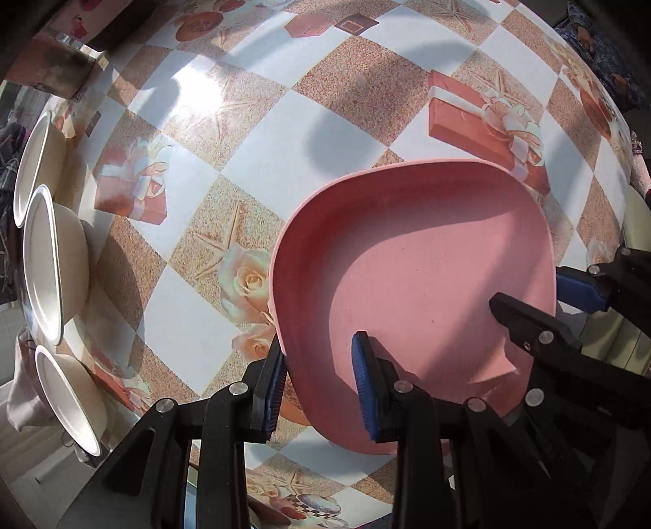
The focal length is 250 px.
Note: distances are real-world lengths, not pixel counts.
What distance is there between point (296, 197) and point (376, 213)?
0.135 ft

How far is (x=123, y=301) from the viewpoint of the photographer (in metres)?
0.14

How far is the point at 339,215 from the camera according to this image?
10.5 centimetres

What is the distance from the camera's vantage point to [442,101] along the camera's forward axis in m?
0.10

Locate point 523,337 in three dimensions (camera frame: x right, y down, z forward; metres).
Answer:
(0.087, 0.025, 0.078)

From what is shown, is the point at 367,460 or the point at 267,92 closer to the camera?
the point at 267,92

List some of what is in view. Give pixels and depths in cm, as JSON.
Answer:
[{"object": "large pink plate", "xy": [410, 277], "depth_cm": 11.0}, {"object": "table", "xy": [285, 134], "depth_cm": 11.7}]

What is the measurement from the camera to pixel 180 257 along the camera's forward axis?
0.430ft

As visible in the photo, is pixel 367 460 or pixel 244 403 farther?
pixel 367 460

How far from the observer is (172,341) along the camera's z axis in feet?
0.45

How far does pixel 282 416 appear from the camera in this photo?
0.14 meters

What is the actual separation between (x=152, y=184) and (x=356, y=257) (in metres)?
0.14

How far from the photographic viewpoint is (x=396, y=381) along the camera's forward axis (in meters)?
0.08

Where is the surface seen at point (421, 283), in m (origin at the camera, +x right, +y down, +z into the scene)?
(0.047, 0.003, 0.110)

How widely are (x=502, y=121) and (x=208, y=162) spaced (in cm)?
18.2

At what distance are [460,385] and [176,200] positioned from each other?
196 mm

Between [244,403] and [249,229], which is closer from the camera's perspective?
[244,403]

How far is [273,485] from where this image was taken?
0.15 m
